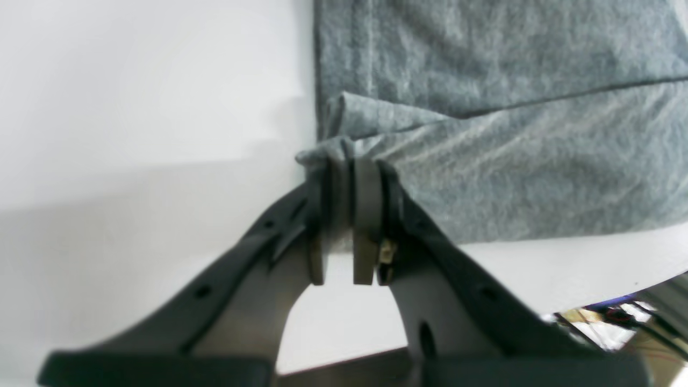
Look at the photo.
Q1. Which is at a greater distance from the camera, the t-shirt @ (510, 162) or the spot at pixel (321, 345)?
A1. the spot at pixel (321, 345)

